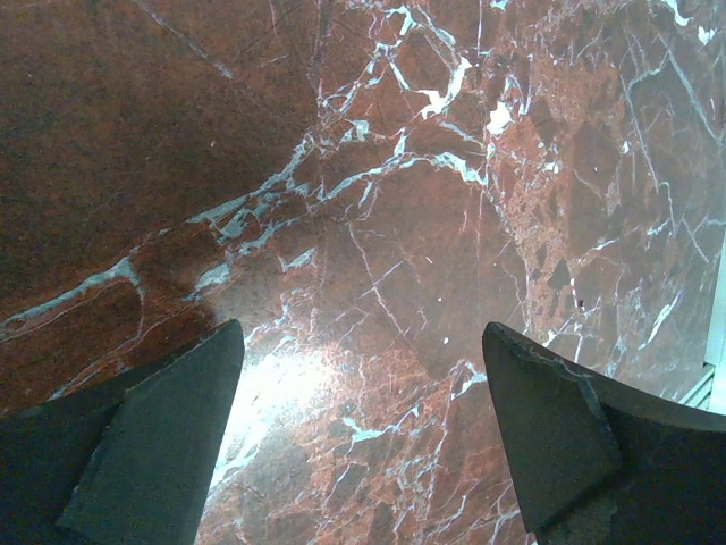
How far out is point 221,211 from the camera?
0.150 m

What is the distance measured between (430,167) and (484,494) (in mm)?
220

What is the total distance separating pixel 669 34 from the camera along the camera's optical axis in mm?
365

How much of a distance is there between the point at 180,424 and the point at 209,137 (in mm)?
90

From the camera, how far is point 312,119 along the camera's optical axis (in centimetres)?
16.7

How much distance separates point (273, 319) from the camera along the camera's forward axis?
0.170 metres

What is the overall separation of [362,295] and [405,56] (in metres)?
0.105

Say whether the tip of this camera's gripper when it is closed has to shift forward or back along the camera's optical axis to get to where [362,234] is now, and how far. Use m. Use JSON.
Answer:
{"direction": "forward", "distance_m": 0.041}

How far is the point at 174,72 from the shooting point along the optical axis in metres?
0.134

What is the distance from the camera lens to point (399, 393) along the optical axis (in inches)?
8.80

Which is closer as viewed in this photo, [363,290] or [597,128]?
[363,290]

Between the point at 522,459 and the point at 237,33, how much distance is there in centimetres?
15.3

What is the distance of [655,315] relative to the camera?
0.455 metres

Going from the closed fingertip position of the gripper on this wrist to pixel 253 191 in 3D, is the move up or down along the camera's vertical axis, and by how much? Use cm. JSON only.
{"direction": "up", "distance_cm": 4.7}

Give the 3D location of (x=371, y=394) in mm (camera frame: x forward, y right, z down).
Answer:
(211, 3, 57)

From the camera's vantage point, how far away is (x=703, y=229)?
0.516 meters

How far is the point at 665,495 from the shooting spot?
61 mm

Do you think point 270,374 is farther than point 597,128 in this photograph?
No

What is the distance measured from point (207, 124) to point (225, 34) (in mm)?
29

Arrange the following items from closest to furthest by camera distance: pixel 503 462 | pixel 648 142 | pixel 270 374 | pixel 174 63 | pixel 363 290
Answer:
pixel 174 63
pixel 270 374
pixel 363 290
pixel 503 462
pixel 648 142

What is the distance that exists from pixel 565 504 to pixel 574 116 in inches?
10.51

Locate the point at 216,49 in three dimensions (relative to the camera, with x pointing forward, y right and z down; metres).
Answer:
(0.140, -0.047, -0.071)

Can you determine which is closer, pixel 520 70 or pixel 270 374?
pixel 270 374

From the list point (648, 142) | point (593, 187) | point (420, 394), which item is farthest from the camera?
point (648, 142)

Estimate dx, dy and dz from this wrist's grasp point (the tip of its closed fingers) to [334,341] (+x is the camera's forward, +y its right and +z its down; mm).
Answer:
(41, -7, 11)

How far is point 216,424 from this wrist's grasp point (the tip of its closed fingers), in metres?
0.050

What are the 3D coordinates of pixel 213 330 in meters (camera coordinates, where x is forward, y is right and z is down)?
(0.131, -0.044, 0.017)
